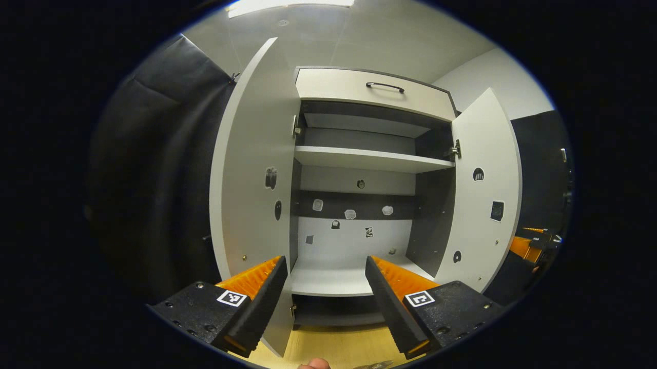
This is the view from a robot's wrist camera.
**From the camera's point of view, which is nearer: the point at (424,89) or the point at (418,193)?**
point at (424,89)

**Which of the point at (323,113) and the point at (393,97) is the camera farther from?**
point at (323,113)

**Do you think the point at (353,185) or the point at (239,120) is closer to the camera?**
point at (239,120)

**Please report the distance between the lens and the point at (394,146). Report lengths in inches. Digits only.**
24.4

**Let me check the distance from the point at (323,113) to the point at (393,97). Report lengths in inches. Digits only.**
8.3

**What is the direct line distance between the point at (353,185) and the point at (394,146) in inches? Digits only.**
9.9

